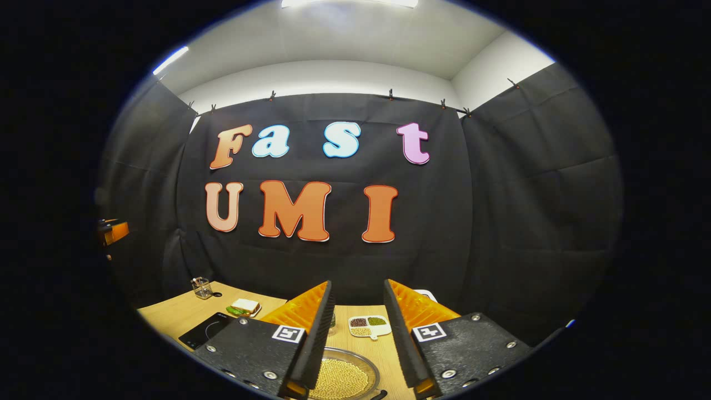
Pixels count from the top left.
> From where this photo was taken, how far away is the point at (451, 321) (metres)? Just the number.
0.061
> Give me the range from the camera to the point at (305, 171). Report lengths in metres. Just the number.
0.839
> Could you check which is nearer to the camera, the point at (290, 326) or the point at (319, 201)?
point at (290, 326)
> Which one is more in the foreground, the point at (220, 149) or the point at (400, 326)?
point at (400, 326)
> distance from camera to the point at (369, 151) (metres)? Just the number.
0.874
